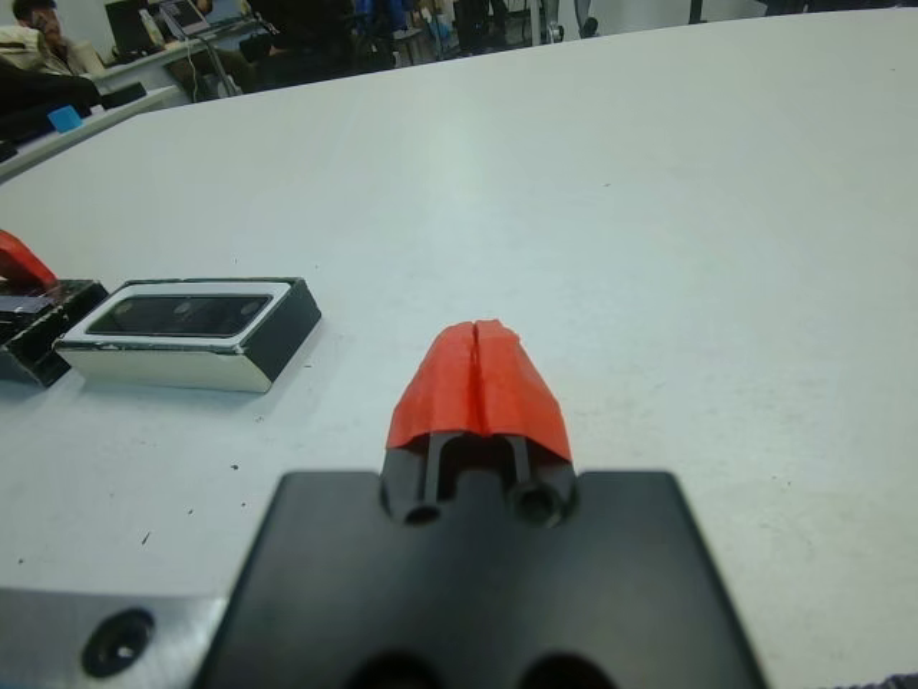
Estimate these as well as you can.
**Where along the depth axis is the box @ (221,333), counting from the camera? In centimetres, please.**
16.3 cm

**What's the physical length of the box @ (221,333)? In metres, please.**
0.107 m

